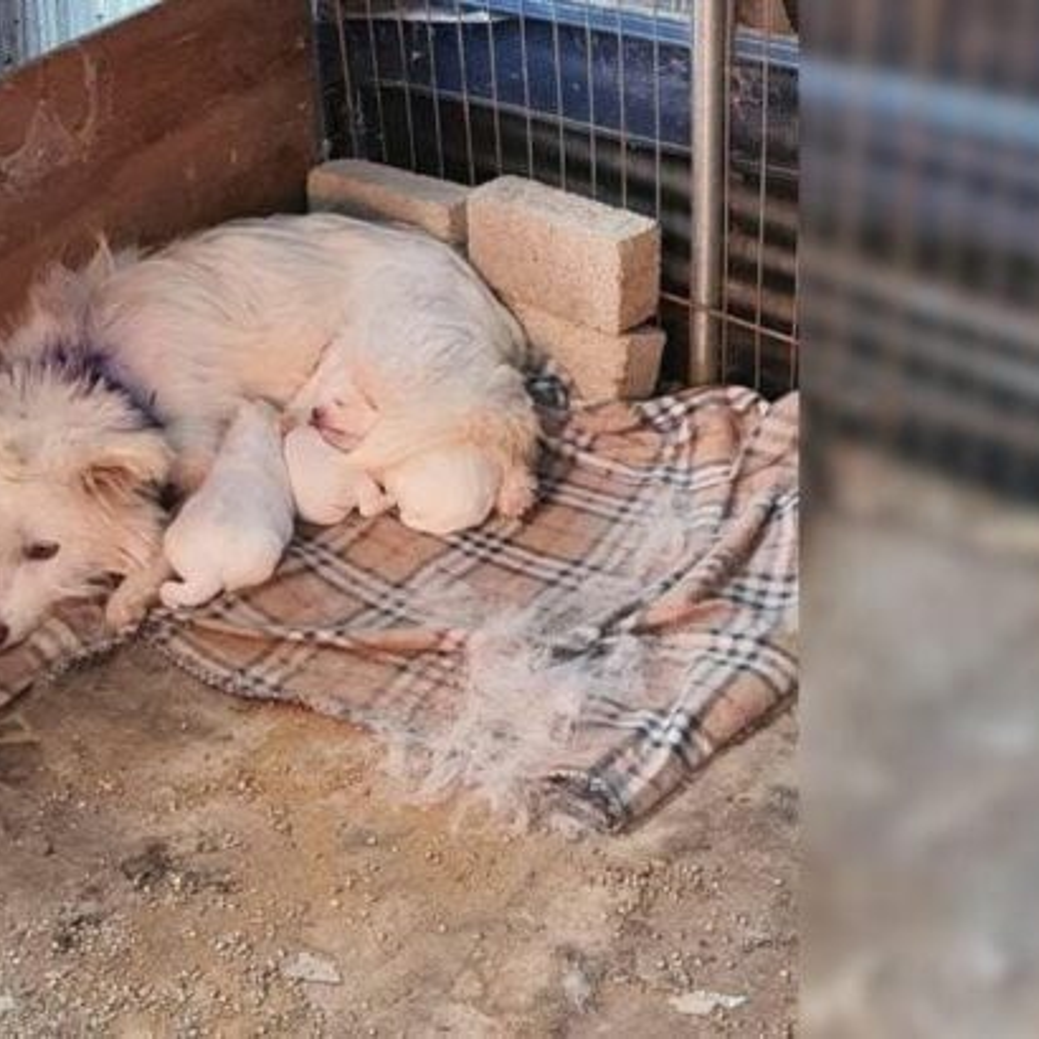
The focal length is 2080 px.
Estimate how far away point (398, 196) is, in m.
3.775
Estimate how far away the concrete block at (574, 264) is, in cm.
353.5
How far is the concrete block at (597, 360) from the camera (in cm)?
356.4
